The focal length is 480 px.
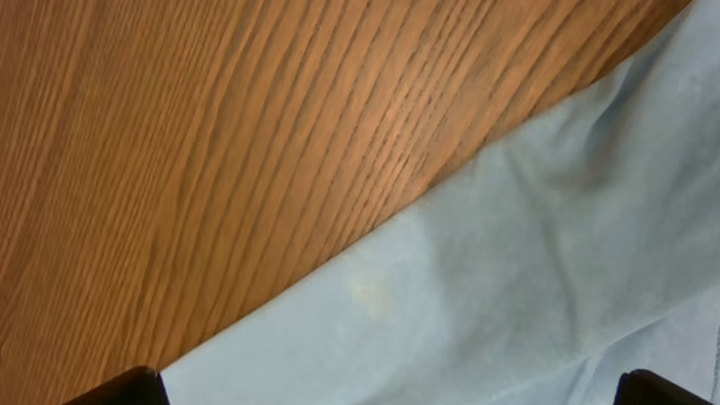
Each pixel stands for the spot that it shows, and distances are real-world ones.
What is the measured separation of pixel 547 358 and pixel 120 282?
0.855 feet

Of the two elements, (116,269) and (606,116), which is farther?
(116,269)

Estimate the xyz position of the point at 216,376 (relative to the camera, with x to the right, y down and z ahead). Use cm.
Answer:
(-8.9, 10.8, 30.2)

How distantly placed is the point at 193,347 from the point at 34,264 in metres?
0.130

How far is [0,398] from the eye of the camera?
0.376m

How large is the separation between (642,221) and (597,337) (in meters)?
0.059

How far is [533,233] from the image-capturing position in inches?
8.81

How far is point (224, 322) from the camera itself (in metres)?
0.294

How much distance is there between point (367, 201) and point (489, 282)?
2.92 inches

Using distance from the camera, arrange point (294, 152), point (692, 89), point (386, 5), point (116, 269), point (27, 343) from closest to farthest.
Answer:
point (692, 89) < point (386, 5) < point (294, 152) < point (116, 269) < point (27, 343)

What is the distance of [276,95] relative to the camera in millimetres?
256

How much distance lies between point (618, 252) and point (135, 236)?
272 mm

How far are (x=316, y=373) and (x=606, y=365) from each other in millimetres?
155

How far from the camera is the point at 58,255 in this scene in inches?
12.94

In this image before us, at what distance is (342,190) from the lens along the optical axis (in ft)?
0.832

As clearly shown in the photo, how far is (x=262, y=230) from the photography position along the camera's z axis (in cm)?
27.4

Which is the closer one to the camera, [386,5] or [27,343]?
[386,5]

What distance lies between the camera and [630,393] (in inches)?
3.38

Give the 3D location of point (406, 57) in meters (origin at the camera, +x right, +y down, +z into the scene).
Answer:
(0.022, -0.069, 0.231)

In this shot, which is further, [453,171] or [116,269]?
[116,269]

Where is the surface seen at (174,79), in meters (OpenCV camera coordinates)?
(-0.102, -0.068, 0.275)

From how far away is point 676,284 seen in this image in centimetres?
20.7

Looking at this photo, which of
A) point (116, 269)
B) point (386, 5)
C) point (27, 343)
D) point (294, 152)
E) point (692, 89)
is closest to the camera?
point (692, 89)
